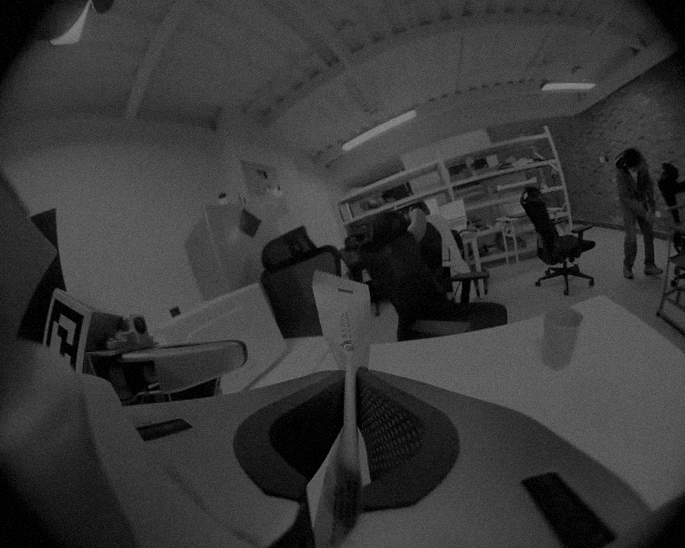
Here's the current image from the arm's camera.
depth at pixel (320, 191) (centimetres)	374
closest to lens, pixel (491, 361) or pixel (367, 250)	pixel (491, 361)
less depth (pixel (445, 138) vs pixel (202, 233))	pixel (202, 233)
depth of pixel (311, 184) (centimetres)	345
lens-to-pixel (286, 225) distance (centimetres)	222
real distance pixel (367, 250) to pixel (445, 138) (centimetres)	436
